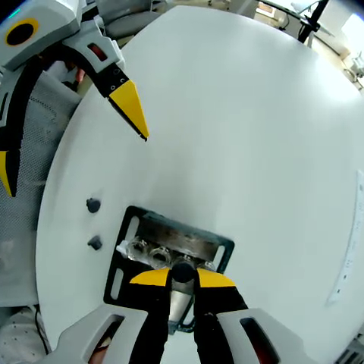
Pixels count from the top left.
Need to know if the dark rubber stopper seen at column 182, row 271 is further from the camera than the vials seen at column 157, row 258. Reply YES or NO.
Answer:
NO
Find the distance between the surface at column 256, row 139 and the camera. Answer in cm. No need to be exact. Digits only.
Answer:
20
What distance separates the surface at column 117, row 84 from the camera? Answer in cm. No need to be exact. Digits only.
Answer:
10
Work out how far the surface at column 56, row 144 is from the camera's viewpoint. Answer in cm. No need to be exact. Digits only.
Answer:
22
